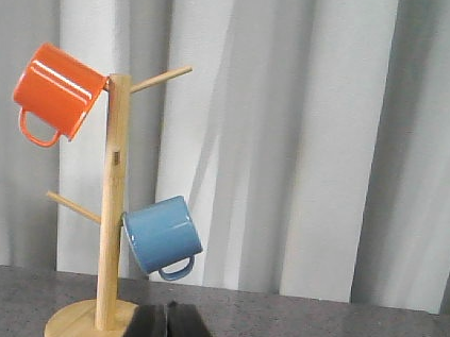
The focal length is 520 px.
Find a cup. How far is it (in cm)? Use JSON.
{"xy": [161, 231], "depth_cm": 52.9}
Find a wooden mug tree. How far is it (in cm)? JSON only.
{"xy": [85, 330], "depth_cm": 58.5}
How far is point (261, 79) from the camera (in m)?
0.633
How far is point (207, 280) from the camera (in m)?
0.732
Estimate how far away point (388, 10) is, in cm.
58.2
